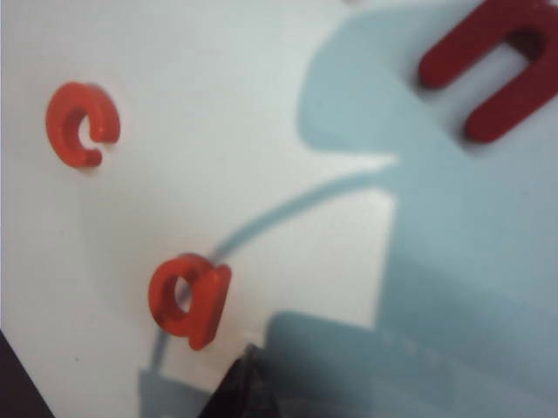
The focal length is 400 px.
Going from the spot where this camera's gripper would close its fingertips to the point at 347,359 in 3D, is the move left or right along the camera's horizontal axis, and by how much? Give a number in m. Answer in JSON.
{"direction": "right", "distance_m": 0.024}

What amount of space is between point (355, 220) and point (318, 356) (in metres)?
0.034

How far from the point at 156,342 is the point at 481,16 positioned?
11.3 centimetres

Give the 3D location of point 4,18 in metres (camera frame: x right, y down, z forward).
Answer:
(-0.091, -0.062, 0.129)

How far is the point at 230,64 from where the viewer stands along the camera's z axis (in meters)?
0.096

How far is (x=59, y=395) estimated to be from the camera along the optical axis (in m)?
0.141

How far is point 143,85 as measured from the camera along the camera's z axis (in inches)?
4.24

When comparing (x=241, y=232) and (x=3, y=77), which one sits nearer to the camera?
(x=241, y=232)

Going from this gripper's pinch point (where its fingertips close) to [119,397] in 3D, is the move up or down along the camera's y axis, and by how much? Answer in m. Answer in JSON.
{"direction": "down", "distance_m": 0.024}

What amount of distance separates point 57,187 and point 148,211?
0.038 m

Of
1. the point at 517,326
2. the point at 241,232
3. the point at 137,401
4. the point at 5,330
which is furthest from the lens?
the point at 5,330

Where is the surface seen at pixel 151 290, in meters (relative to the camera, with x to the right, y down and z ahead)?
(-0.037, 0.023, 0.111)

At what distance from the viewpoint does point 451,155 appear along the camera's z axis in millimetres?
78

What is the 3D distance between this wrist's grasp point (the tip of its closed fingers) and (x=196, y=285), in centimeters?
2.3

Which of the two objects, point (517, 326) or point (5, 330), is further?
point (5, 330)

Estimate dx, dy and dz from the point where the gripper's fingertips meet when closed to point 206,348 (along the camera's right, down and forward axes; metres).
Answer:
(-0.013, 0.002, 0.014)

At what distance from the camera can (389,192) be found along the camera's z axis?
0.274ft

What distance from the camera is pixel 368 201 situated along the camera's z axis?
0.086 m

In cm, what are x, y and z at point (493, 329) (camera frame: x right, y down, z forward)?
(4.1, 2.4, 7.8)

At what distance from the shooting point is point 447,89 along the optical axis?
0.076 metres

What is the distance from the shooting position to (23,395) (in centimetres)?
14.2

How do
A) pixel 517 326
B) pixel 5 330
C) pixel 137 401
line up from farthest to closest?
pixel 5 330, pixel 137 401, pixel 517 326

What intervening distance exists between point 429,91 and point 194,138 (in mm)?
57

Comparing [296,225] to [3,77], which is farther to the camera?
[3,77]

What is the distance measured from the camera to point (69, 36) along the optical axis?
0.117m

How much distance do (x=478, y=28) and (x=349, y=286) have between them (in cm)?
5.7

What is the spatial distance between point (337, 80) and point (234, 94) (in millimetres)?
26
